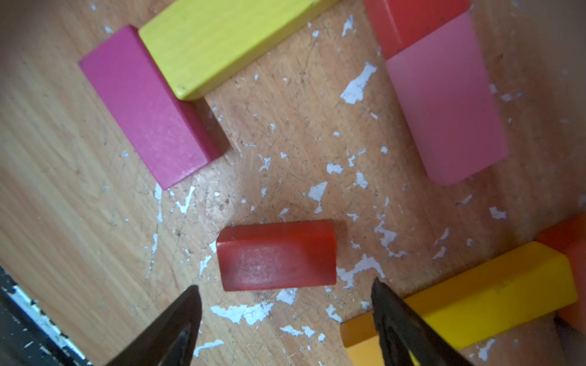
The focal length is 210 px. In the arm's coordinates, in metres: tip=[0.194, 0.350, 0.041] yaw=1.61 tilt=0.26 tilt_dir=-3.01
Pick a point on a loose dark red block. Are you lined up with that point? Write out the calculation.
Loose dark red block: at (276, 255)
Spot straight below the gripper: (288, 278)
Offset right in the image ≈ -0.007 m
Offset up in the image ≈ 0.012 m
Image right, in the arm's axes = (cos(yaw), sin(yaw)) = (cos(1.61), sin(1.61)) = (-0.039, 0.999)
Image up, in the arm's axes = (-sin(yaw), cos(yaw)) = (-0.999, -0.039)
Move = offset right × image right + offset up × image up = -0.007 × (-0.039, 0.999) + 0.012 × (-0.999, -0.039) = (-0.012, -0.007) m
New position = tip + move = (0.194, 0.350) + (-0.012, -0.007) = (0.182, 0.343) m
Distance to move = √((-0.012)² + (-0.007)²) = 0.014 m
Lined up (within 0.02 m)? 0.014 < 0.02, so yes
